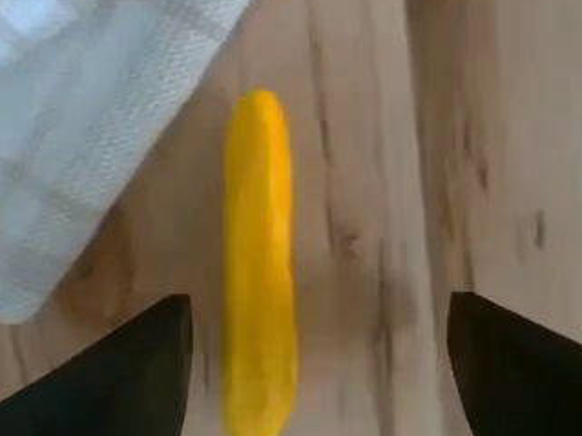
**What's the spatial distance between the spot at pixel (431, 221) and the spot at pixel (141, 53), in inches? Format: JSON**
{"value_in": 2.4}

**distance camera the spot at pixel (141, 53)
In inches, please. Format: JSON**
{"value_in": 4.0}

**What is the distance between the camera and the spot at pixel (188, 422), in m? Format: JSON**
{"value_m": 0.119}

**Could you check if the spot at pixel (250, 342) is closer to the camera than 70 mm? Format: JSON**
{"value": false}

